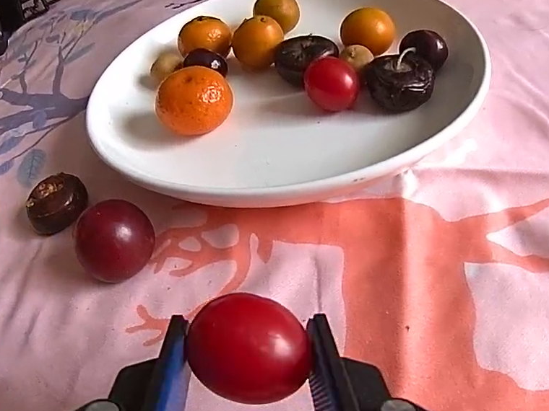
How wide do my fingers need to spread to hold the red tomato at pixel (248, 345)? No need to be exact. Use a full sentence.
The red tomato at pixel (248, 345) measures 3 cm across.
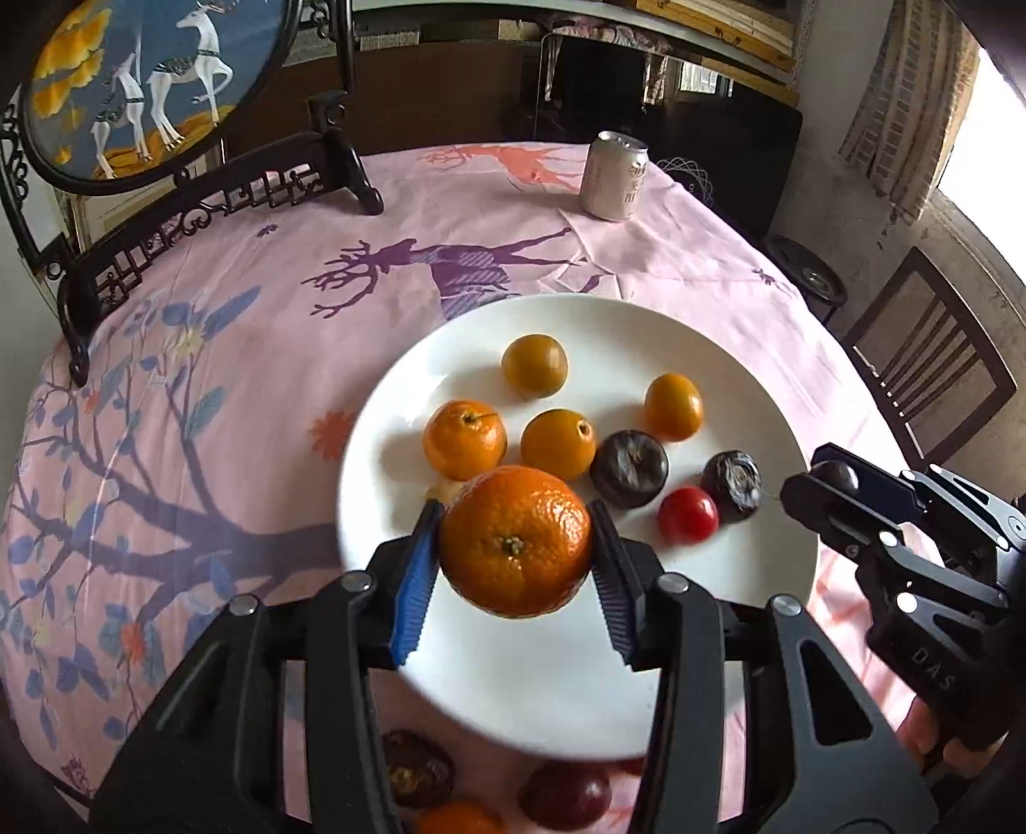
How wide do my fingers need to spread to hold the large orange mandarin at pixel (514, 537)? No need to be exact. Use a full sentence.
The large orange mandarin at pixel (514, 537) measures 4 cm across.
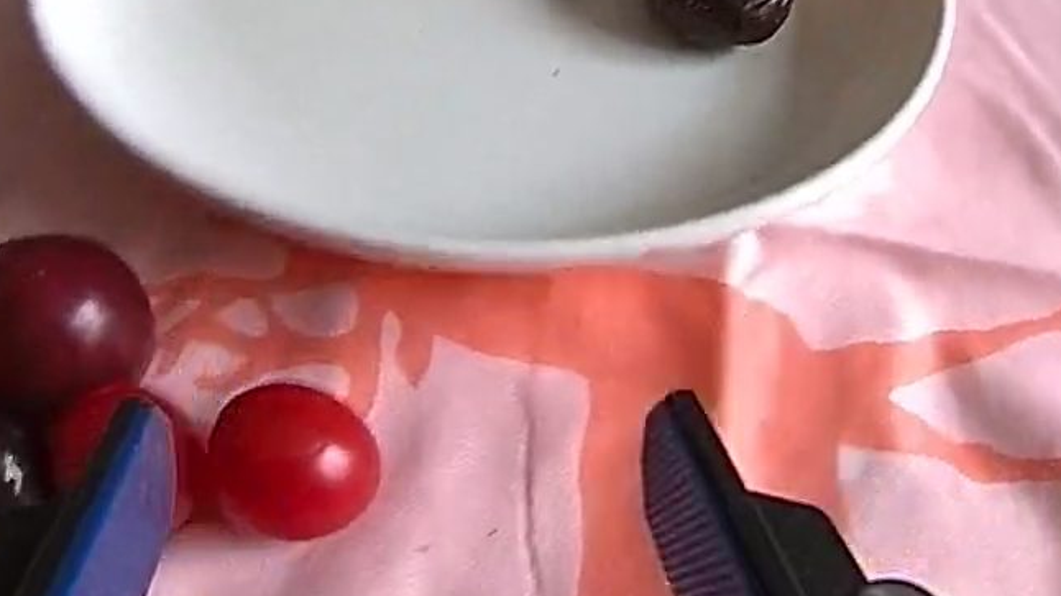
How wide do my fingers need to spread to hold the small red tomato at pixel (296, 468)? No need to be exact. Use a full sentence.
The small red tomato at pixel (296, 468) measures 3 cm across.
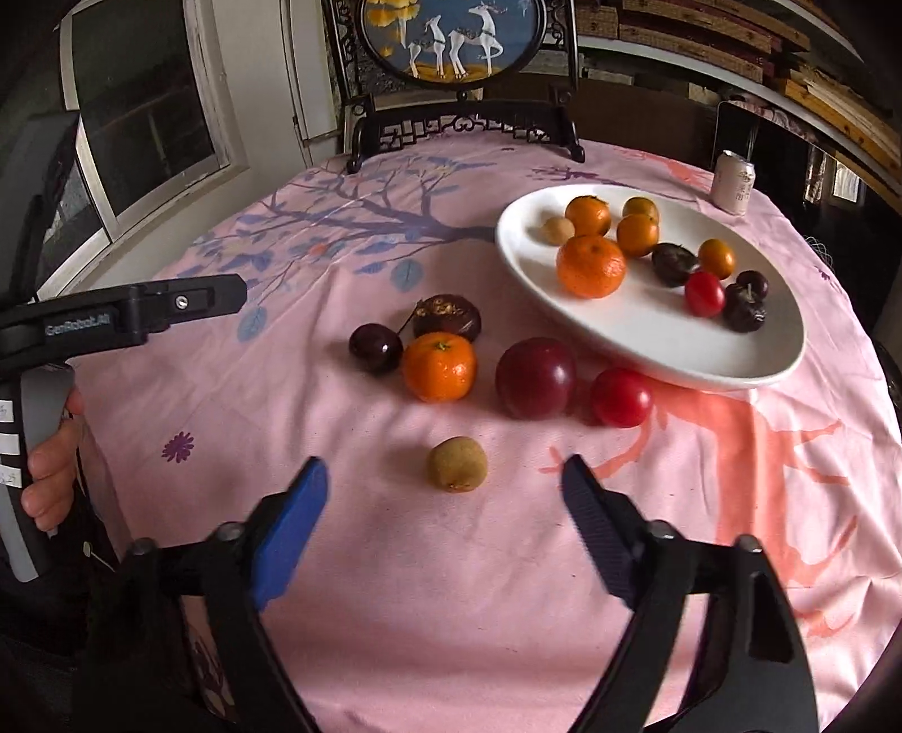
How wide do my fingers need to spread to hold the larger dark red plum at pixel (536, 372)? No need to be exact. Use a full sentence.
The larger dark red plum at pixel (536, 372) measures 4 cm across.
